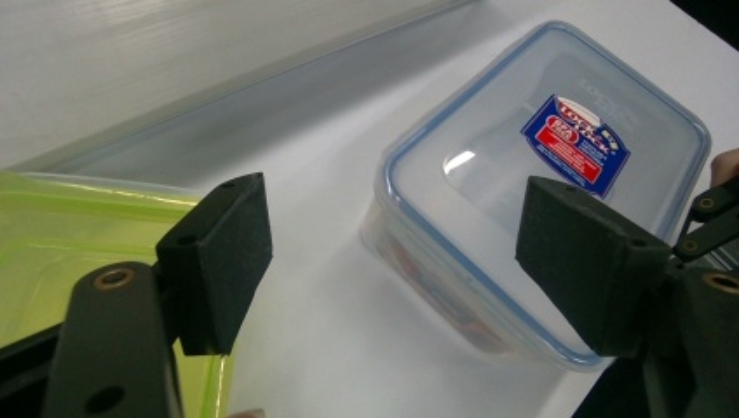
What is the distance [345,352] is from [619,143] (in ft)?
0.59

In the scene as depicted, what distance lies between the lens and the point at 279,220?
212mm

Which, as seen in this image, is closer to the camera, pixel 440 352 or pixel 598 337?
pixel 598 337

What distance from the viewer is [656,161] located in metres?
0.20

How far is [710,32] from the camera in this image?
42.4 cm

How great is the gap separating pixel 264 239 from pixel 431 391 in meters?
0.14

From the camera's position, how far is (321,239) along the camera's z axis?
21.3 cm

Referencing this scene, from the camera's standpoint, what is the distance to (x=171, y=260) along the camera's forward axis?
0.07 meters

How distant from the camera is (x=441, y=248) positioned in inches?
5.96

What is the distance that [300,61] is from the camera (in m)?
0.26

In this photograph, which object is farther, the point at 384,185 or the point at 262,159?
the point at 262,159

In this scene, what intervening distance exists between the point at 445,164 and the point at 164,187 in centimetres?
15.0

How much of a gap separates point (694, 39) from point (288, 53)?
17.57 inches

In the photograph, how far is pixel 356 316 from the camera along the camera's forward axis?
7.80 inches

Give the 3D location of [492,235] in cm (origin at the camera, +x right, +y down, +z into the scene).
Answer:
(5.1, 1.1, 15.7)

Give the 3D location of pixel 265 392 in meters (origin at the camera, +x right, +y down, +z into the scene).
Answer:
(-0.048, 0.084, 0.172)

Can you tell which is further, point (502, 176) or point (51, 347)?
point (502, 176)

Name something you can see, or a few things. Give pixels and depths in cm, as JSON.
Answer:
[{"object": "green lid", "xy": [79, 235], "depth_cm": 14.4}]
